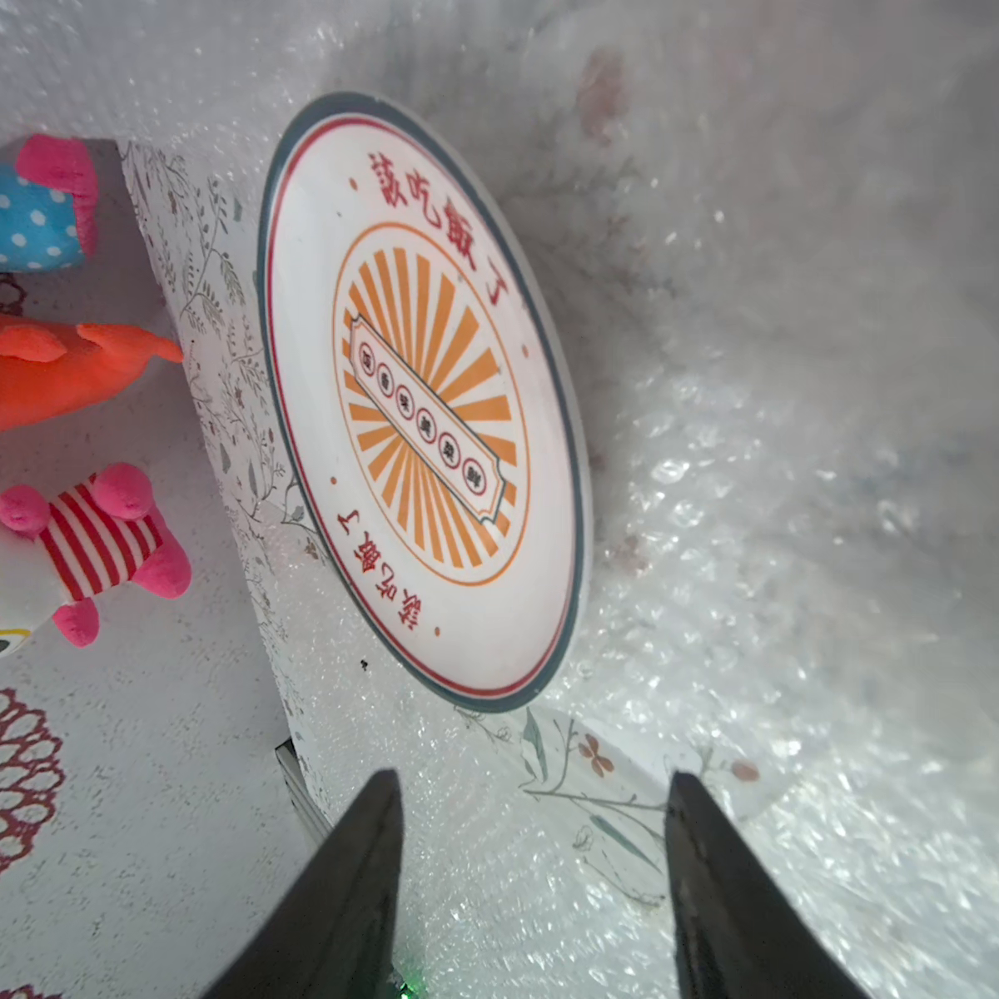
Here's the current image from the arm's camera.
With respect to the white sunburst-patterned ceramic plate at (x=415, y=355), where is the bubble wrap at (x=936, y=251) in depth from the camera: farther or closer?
closer

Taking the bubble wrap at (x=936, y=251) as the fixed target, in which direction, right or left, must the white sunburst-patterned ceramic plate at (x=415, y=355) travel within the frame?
right

